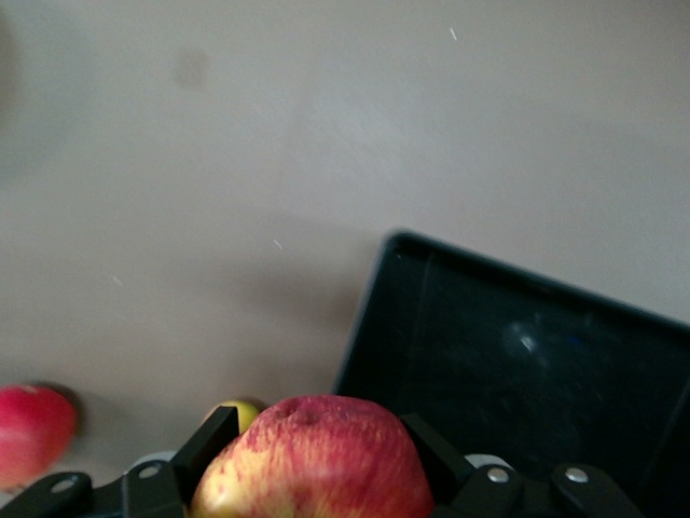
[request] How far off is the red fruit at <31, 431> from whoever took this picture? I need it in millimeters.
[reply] 328
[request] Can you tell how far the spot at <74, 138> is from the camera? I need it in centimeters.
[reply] 34.9
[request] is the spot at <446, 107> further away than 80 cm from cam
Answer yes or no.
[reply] no
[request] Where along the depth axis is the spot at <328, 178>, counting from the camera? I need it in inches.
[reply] 13.8
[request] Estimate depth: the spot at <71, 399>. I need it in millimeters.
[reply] 383
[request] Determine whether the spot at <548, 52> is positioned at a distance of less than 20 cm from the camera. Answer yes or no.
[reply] no
